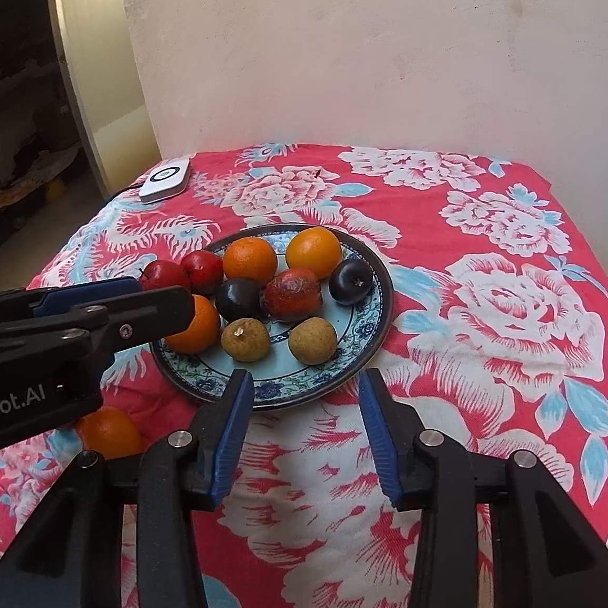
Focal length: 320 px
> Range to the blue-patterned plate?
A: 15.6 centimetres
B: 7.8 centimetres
A: 15.6 centimetres
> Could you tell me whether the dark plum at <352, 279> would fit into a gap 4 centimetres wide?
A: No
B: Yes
B: Yes
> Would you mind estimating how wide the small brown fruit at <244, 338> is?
2.4 centimetres
